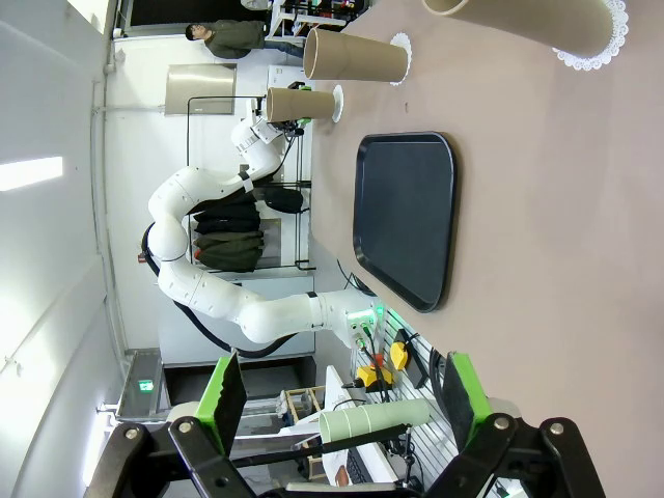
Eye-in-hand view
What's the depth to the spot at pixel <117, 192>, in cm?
~381.2 cm
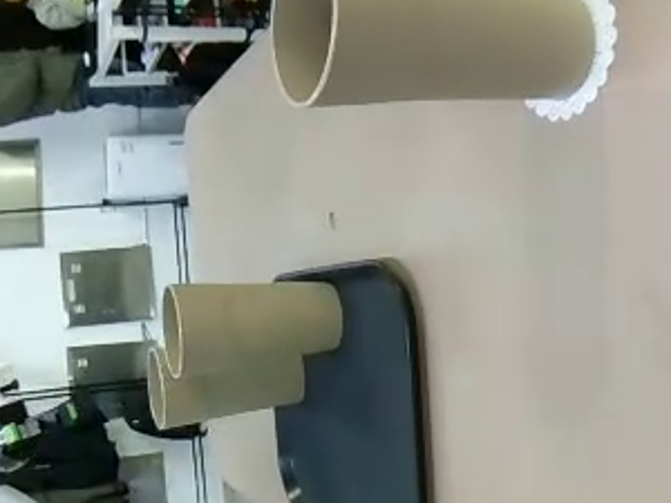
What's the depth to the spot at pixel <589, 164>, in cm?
~43.3 cm
